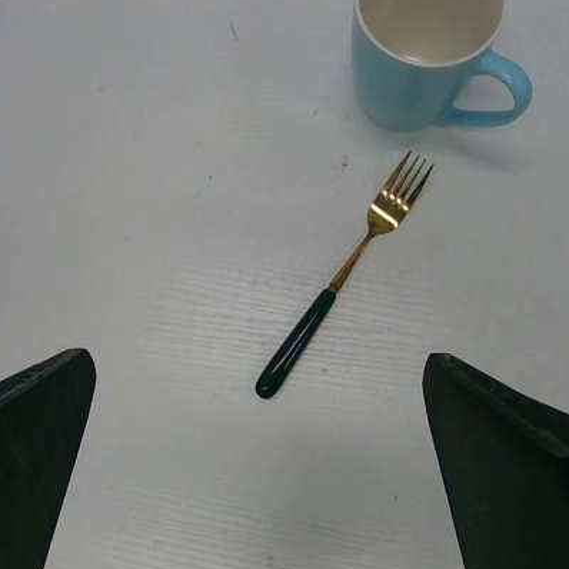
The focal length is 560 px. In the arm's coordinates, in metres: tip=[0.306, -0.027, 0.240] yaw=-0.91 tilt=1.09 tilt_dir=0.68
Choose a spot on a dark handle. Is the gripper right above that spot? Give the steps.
Dark handle: at (282, 362)
Where the gripper would land: (285, 394)
Offset right in the picture ≈ -0.002 m
Offset up in the picture ≈ 0.020 m
Picture right, in the arm's axes = (cos(yaw), sin(yaw)) = (cos(-0.91), sin(-0.91)) = (0.614, -0.790)
Picture up, in the arm's axes = (-sin(yaw), cos(yaw)) = (0.790, 0.614)
Move = offset right × picture right + offset up × picture up = -0.002 × (0.614, -0.790) + 0.020 × (0.790, 0.614) = (0.015, 0.014) m
Goal = tip + move = (0.306, -0.027) + (0.015, 0.014) = (0.321, -0.013) m
Distance to move = √(0.015² + 0.014²) = 0.021 m
Lined up (within 0.02 m)? 0.021 ≥ 0.02, so no
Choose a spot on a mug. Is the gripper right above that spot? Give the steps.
Mug: at (429, 3)
Where the gripper would land: (285, 394)
Offset right in the picture ≈ 0.090 m
Offset up in the picture ≈ 0.229 m
Picture right, in the arm's axes = (cos(yaw), sin(yaw)) = (cos(-0.91), sin(-0.91)) = (0.614, -0.790)
Picture up, in the arm's axes = (-sin(yaw), cos(yaw)) = (0.790, 0.614)
Move = offset right × picture right + offset up × picture up = 0.090 × (0.614, -0.790) + 0.229 × (0.790, 0.614) = (0.236, 0.070) m
Goal = tip + move = (0.306, -0.027) + (0.236, 0.070) = (0.542, 0.043) m
Distance to move = √(0.236² + 0.070²) = 0.246 m
Lined up (within 0.02 m)? 0.246 ≥ 0.02, so no
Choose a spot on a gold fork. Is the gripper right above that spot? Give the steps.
Gold fork: at (401, 190)
Where the gripper would land: (285, 394)
Offset right in the picture ≈ 0.080 m
Offset up in the picture ≈ 0.137 m
Picture right, in the arm's axes = (cos(yaw), sin(yaw)) = (cos(-0.91), sin(-0.91)) = (0.614, -0.790)
Picture up, in the arm's axes = (-sin(yaw), cos(yaw)) = (0.790, 0.614)
Move = offset right × picture right + offset up × picture up = 0.080 × (0.614, -0.790) + 0.137 × (0.790, 0.614) = (0.157, 0.021) m
Goal = tip + move = (0.306, -0.027) + (0.157, 0.021) = (0.463, -0.006) m
Distance to move = √(0.157² + 0.021²) = 0.158 m
Lined up (within 0.02 m)? 0.158 ≥ 0.02, so no
